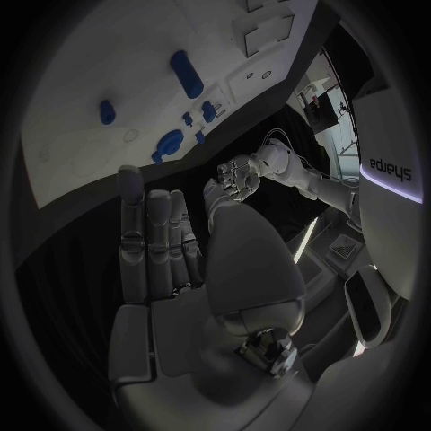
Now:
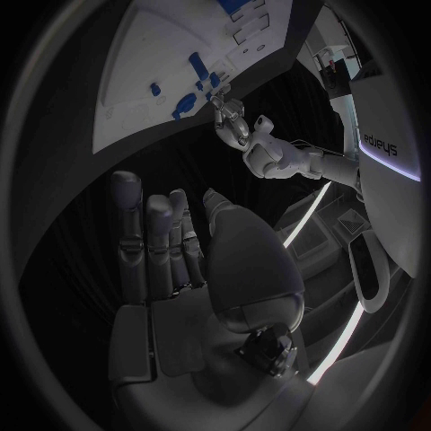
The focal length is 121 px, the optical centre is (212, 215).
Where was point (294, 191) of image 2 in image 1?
[286, 231]
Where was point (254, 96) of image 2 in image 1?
[243, 138]
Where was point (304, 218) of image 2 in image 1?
[298, 254]
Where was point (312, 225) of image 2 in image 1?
[304, 259]
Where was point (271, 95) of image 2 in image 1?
[260, 136]
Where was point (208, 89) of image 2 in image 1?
[199, 126]
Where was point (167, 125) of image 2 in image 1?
[145, 169]
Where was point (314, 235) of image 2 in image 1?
[308, 268]
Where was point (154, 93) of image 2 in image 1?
[105, 118]
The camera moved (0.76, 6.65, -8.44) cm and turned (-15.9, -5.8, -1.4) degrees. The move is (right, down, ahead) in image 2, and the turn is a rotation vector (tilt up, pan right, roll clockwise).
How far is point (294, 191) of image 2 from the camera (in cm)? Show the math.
Same point in image 1: (286, 231)
Lens distortion: too large to triangulate
Depth by eye ~ 121.9 cm
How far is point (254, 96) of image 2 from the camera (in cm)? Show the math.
Same point in image 1: (243, 138)
Lens distortion: too large to triangulate
Depth by eye ~ 78.9 cm
